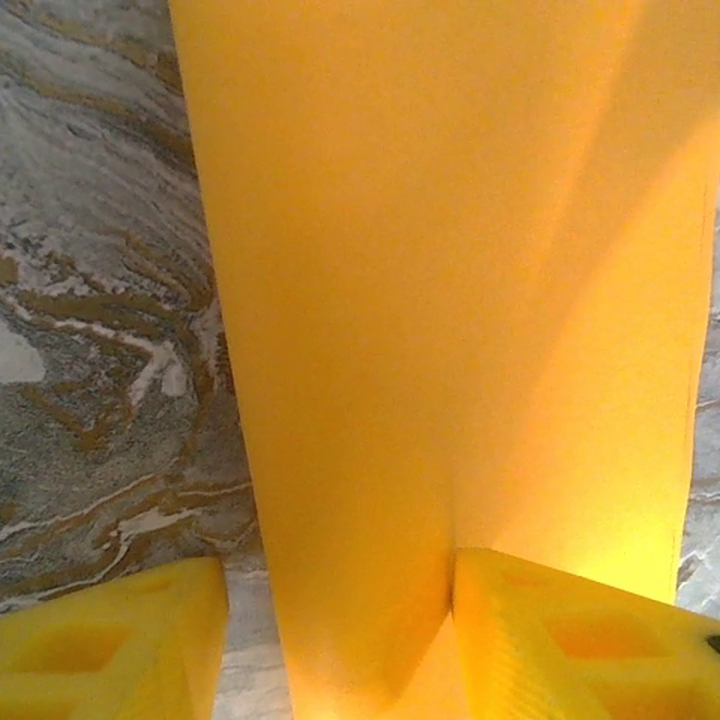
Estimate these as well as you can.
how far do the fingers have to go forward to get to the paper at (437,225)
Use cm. Approx. 1.7cm.
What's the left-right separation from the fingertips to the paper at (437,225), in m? 0.015m right.
